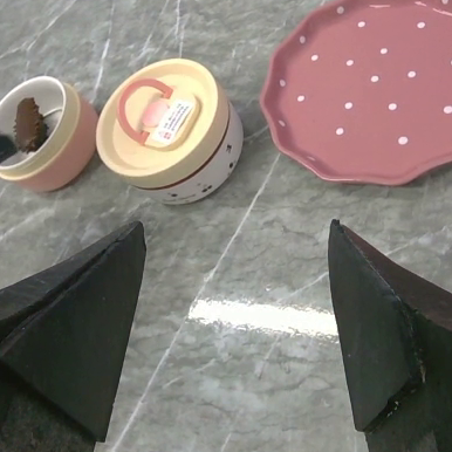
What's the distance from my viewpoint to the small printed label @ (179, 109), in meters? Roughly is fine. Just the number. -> 0.37
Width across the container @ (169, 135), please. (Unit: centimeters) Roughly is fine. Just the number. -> 13
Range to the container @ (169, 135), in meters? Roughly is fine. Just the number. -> 0.37
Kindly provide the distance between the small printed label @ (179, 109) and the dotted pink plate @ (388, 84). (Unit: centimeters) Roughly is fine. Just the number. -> 17
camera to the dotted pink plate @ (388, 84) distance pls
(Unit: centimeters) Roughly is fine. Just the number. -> 38
